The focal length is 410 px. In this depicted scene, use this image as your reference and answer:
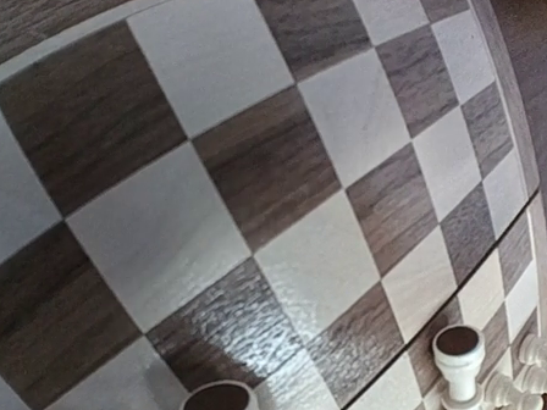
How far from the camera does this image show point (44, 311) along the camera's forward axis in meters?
0.071

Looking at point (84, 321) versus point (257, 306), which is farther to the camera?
point (257, 306)

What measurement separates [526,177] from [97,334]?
175mm

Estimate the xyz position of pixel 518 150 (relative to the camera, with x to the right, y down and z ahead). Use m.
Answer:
(0.104, -0.026, 0.155)

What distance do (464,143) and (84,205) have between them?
121 mm

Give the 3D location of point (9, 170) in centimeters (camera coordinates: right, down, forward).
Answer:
(-5.0, -0.8, 6.7)

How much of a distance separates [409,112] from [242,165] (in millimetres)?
58

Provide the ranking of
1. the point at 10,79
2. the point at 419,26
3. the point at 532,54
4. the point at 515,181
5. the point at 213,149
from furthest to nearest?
the point at 532,54 > the point at 515,181 > the point at 419,26 > the point at 213,149 > the point at 10,79

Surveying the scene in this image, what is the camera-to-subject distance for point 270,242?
96 millimetres

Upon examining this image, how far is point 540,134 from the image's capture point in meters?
0.220

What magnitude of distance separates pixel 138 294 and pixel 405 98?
92 mm

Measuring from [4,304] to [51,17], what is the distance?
0.057m

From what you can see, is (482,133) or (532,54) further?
(532,54)

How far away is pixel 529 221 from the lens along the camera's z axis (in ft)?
0.536

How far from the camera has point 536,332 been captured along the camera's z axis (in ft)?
0.604

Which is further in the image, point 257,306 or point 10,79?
point 257,306

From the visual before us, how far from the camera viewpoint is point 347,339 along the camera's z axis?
0.110 metres

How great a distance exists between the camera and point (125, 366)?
3.12 inches

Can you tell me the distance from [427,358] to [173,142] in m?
0.111

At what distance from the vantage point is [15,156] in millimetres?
67

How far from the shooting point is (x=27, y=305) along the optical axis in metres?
0.069

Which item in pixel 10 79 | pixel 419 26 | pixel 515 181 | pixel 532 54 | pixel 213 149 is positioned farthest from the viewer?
pixel 532 54

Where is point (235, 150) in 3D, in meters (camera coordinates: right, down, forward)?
(-0.008, -0.012, 0.091)
